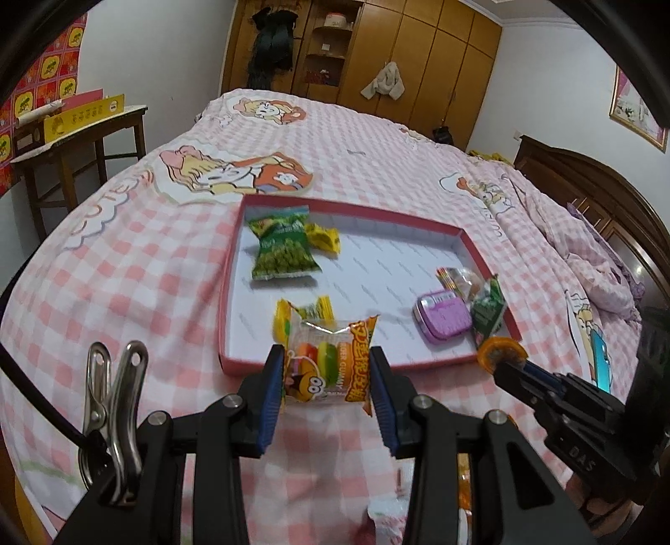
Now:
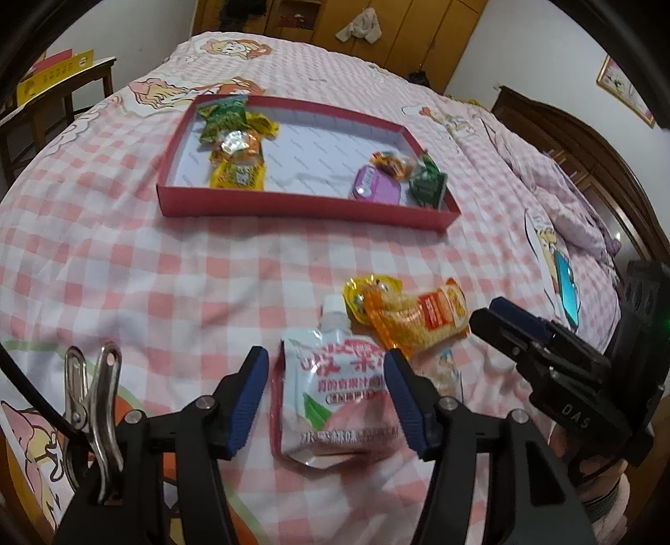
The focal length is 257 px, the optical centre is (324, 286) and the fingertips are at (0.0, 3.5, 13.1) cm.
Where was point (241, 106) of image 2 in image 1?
[302, 230]
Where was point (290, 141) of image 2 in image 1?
[353, 260]
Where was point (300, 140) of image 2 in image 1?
[363, 258]
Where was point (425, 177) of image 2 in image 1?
[485, 303]
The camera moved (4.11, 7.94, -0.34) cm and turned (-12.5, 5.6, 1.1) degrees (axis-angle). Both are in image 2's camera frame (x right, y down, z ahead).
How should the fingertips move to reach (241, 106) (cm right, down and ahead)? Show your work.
In image 1: (302, 230)
Lens distortion: too large to triangulate
Depth by eye ≈ 20.4 cm
Right of the camera ≈ -8.4 cm
Down from the camera ≈ -18.3 cm
From the fingertips = (right, down, depth) - fingertips = (-8.4, -18.3, 20.4) - (0.0, 3.5, 13.1) = (-8.4, -21.8, 7.3) cm
Is that point where the fingertips would close? no
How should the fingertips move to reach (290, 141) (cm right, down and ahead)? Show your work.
In image 1: (353, 260)
Lens distortion: too large to triangulate
Depth by eye ≈ 24.8 cm
Right of the camera ≈ -3.7 cm
Down from the camera ≈ -16.0 cm
From the fingertips = (right, down, depth) - fingertips = (-3.7, -16.0, 24.8) - (0.0, 3.5, 13.1) = (-3.7, -19.5, 11.7) cm
Is that point where the fingertips would close? no
